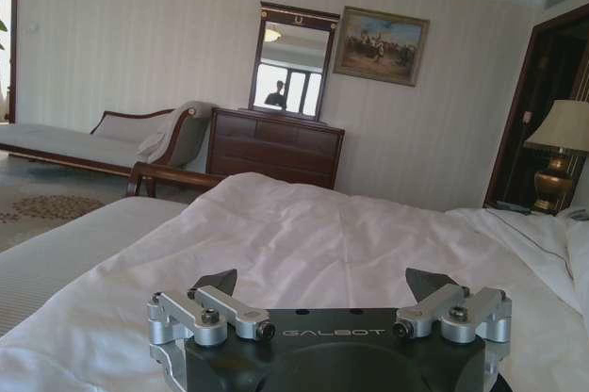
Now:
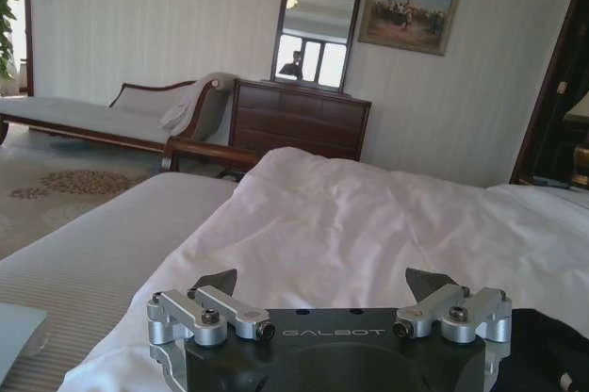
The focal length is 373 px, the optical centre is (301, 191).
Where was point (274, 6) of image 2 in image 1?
[253, 39]
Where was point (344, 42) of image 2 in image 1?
[321, 73]
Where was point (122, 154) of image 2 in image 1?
[100, 179]
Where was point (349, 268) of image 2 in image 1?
[268, 283]
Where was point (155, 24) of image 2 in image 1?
[137, 55]
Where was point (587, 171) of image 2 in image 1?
[548, 196]
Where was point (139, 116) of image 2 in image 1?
[118, 143]
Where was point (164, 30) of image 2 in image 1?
[146, 61]
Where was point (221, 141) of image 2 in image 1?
[199, 168]
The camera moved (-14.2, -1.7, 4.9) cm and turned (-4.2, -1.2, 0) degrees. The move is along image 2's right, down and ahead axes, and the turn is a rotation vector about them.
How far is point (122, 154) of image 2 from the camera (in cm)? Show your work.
Same point in image 1: (100, 179)
Lens distortion: small
With the camera's turn undone = (100, 179) rotated by (4.2, 1.2, 0) degrees = (109, 152)
Shift in x = 109 - 122 = -13 px
Pixels from centre = 109 - 301 = -192 px
Depth = (focal length · move right - pixels from centre · move ahead) / shift = (373 · (-14.2) - (-192) · 4.9) / (-13) = (-5296.6 - (-940.8)) / (-13) = -4355.8 / (-13) = 335.1 cm
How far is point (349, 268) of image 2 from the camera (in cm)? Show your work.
Same point in image 1: (268, 283)
Lens distortion: small
With the camera's turn undone = (268, 283) rotated by (4.2, 1.2, 0) degrees = (276, 254)
Shift in x = 276 - 349 = -73 px
Pixels from centre = 276 - 301 = -25 px
Depth = (focal length · move right - pixels from centre · move ahead) / shift = (373 · (-14.2) - (-25) · 4.9) / (-73) = (-5296.6 - (-122.5)) / (-73) = -5174.1 / (-73) = 70.9 cm
